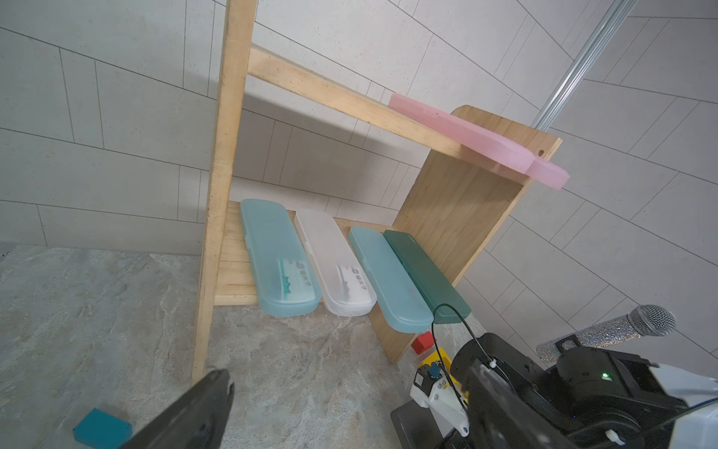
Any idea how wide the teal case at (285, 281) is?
I'd put it at 70 mm.
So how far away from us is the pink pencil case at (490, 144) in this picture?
Roughly 242 mm.
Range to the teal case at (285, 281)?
291 mm.
